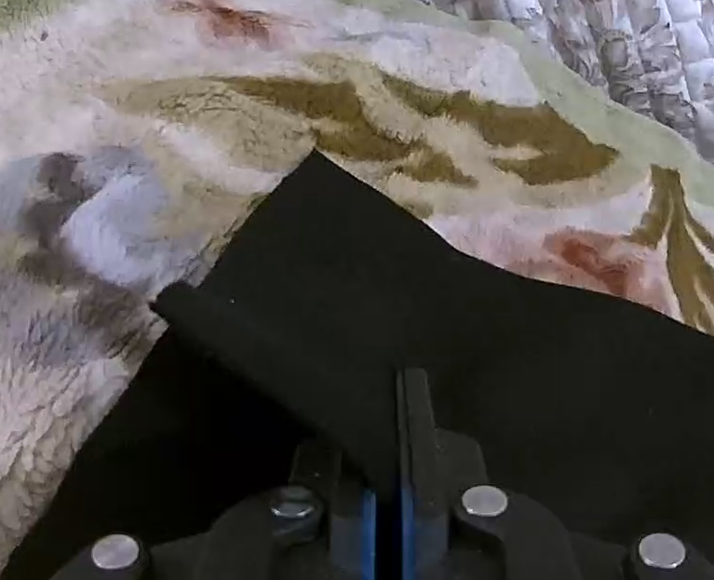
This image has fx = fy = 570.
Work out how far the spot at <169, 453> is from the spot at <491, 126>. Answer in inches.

Straight line: 9.7in.

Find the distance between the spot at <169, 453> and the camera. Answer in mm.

It's roughly 123mm from the lens.

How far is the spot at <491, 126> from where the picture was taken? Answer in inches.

It's about 11.8in away.

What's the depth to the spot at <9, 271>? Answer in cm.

That's 14.9cm.

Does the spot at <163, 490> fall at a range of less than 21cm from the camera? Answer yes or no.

yes

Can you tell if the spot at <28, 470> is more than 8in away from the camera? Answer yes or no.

no

